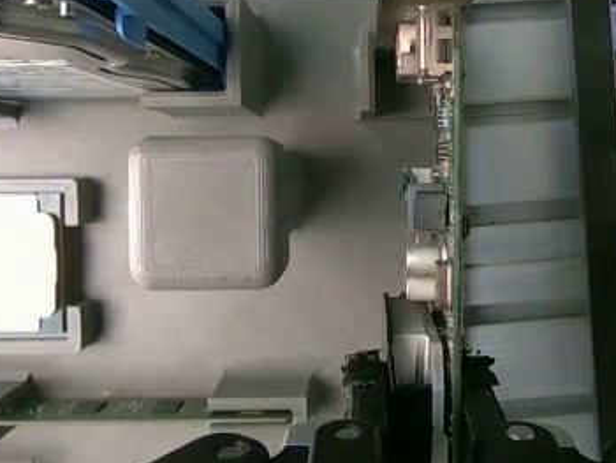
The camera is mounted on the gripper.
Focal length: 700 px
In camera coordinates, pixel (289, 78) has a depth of 267 millimeters.
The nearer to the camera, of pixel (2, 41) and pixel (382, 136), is pixel (2, 41).
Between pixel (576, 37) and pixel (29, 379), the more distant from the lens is pixel (29, 379).
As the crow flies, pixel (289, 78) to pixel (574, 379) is 165 millimeters.
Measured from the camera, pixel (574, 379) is 273 millimeters away.
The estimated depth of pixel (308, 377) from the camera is 277 millimeters.
